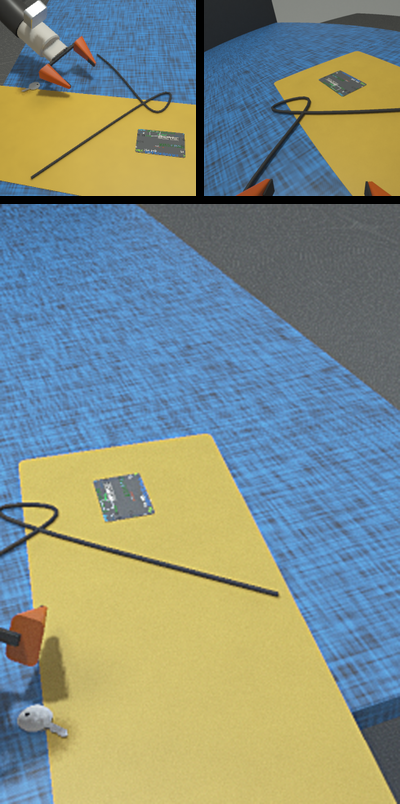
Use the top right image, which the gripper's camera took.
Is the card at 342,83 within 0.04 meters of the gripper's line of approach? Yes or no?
no
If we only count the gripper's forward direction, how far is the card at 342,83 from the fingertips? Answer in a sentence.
Along the tool axis, the card at 342,83 sits beyond the tool tip by 207 millimeters.
